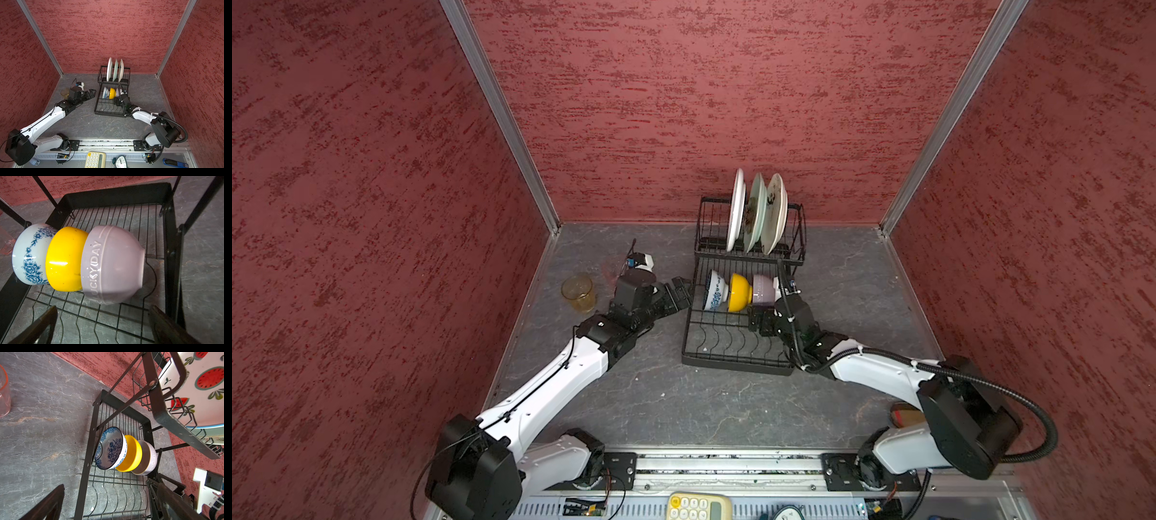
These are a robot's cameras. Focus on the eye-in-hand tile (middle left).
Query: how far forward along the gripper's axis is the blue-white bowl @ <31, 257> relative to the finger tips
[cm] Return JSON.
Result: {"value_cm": 6.8}
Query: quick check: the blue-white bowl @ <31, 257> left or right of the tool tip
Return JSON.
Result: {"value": "left"}
